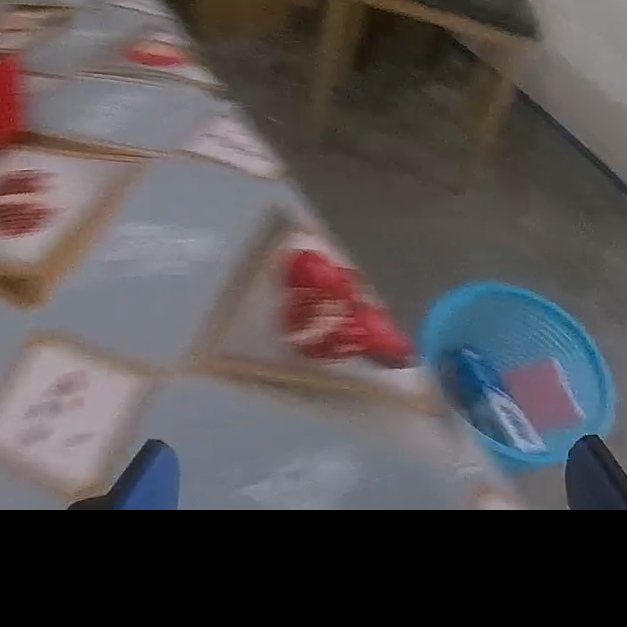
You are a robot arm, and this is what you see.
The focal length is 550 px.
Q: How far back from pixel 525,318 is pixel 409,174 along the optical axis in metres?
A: 0.503 m
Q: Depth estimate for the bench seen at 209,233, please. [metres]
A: 0.294 m
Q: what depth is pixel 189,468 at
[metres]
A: 0.203 m
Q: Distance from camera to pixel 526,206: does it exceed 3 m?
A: no
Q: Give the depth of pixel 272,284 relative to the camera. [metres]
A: 0.273 m
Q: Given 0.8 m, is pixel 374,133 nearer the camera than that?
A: no
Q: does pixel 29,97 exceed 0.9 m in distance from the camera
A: no
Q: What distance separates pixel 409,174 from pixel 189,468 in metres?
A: 1.049 m
